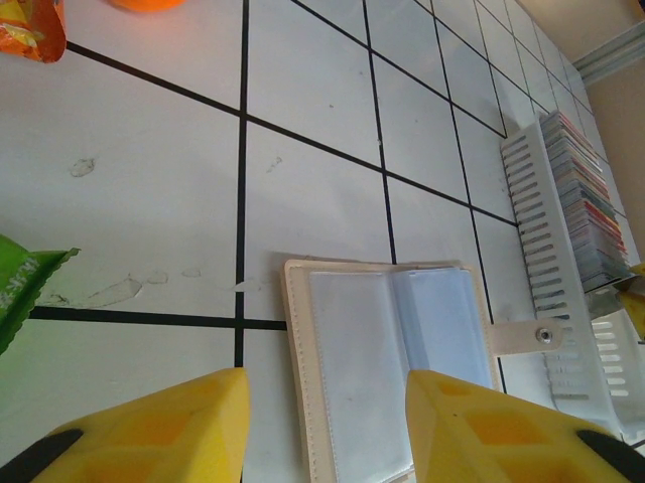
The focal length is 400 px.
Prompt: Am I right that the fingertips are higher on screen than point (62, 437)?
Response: yes

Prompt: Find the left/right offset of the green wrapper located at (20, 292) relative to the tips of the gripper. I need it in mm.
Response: 82 mm left

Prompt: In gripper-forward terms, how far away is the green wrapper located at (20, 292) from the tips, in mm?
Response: roughly 20 mm

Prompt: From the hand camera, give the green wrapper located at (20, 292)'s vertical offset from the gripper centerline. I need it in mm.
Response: 14 mm up

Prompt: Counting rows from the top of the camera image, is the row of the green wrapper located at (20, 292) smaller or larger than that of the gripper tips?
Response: smaller

